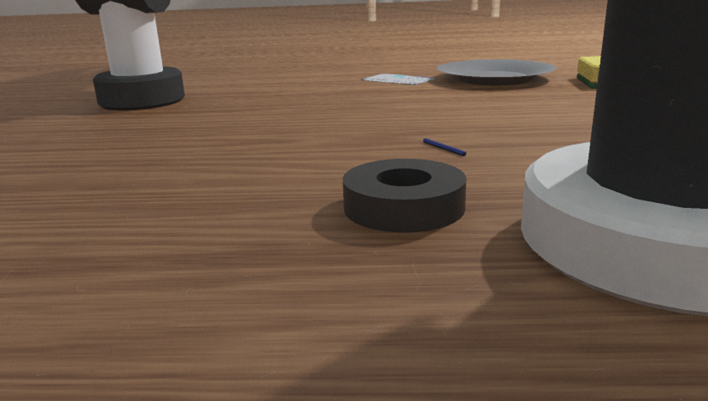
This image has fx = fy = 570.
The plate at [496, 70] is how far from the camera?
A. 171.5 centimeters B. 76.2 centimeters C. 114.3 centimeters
B.
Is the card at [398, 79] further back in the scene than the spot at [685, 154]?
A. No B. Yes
B.
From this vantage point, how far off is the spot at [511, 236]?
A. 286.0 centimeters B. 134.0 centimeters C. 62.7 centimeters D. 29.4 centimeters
D.
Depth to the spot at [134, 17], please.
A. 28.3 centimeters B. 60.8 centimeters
B.
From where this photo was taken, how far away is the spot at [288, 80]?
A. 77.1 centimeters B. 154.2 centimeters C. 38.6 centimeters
A.
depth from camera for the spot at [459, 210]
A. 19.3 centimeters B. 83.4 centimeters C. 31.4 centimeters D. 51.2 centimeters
C.
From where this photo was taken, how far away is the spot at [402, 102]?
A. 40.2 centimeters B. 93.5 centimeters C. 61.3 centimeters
C.
